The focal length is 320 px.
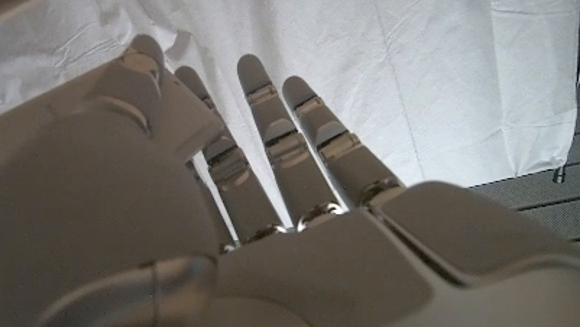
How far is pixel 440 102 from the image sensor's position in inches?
33.45

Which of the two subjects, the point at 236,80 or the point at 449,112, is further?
the point at 449,112

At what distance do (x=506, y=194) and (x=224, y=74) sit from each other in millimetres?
1639

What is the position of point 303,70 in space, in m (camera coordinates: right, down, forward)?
(0.022, -0.199, 0.764)

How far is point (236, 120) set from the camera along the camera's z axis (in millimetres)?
808

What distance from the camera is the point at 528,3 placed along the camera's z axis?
754 millimetres

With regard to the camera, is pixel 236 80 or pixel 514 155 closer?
pixel 236 80

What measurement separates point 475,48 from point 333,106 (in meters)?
0.303

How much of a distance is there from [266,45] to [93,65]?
42.8 centimetres

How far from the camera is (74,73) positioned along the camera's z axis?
70.5 centimetres

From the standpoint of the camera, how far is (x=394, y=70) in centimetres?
79.4

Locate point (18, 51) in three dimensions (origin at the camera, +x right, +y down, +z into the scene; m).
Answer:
(-0.668, -0.256, 0.660)

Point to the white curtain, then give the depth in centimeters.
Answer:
(397,44), 76.4 centimeters

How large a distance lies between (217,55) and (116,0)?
252 mm

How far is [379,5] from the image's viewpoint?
2.345 feet

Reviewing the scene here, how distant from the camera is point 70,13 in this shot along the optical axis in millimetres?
640

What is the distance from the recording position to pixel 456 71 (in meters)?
0.813

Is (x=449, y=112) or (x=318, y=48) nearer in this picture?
(x=318, y=48)
